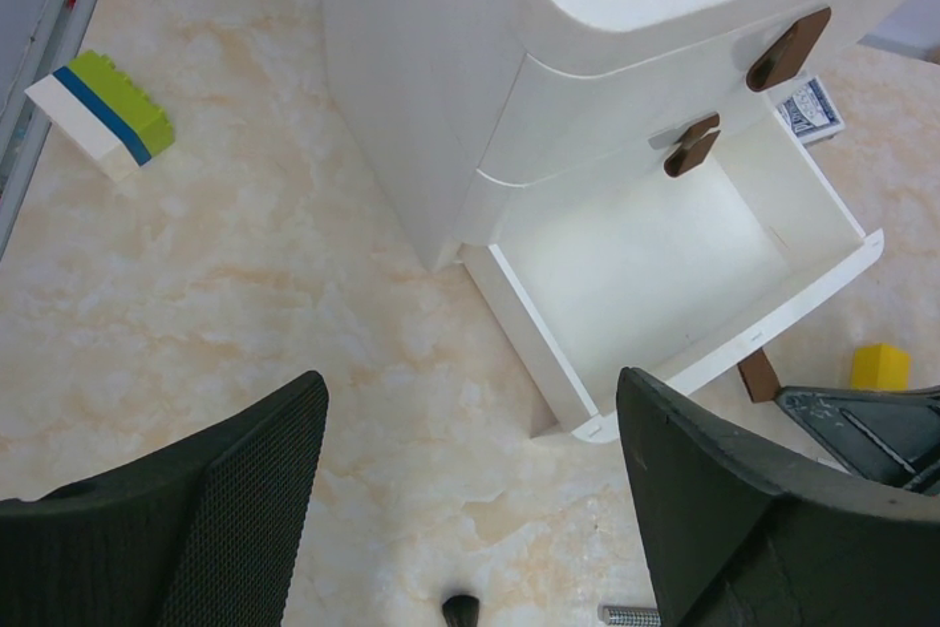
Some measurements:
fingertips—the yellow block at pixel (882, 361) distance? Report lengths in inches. 16.2 inches
